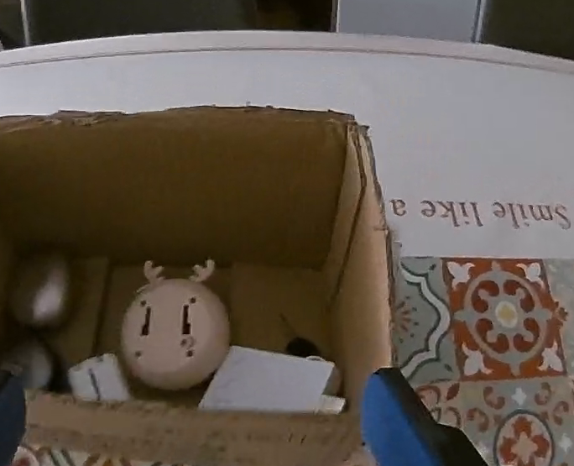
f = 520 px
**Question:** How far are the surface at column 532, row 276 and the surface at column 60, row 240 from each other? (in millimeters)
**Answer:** 364mm or so.

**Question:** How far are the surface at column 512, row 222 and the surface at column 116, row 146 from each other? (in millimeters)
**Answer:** 326mm or so.

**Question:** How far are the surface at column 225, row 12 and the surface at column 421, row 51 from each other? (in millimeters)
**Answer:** 396mm or so.

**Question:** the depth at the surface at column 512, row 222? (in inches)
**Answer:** Somewhere near 16in.

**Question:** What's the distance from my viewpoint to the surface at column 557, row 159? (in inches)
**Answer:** 18in or so.

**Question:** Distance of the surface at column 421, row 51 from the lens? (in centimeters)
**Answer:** Roughly 55cm.

